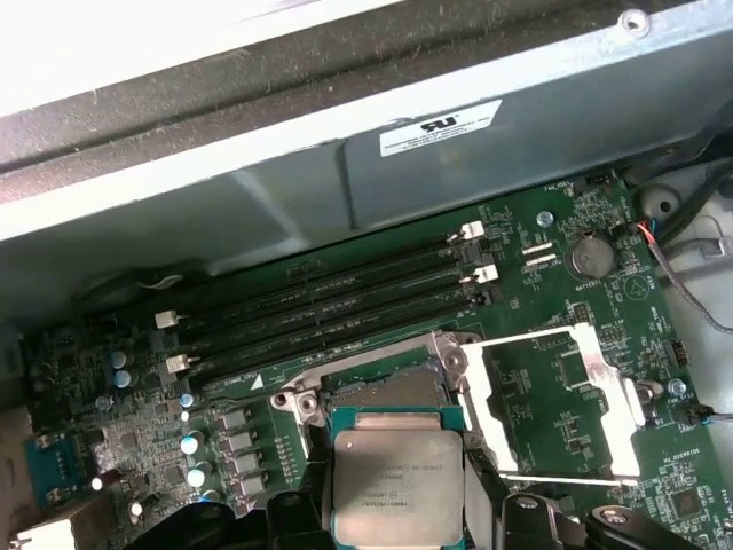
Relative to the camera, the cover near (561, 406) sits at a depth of 21.4 cm.
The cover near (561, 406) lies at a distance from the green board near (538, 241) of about 7.9 cm.
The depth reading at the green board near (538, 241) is 22.0 cm.
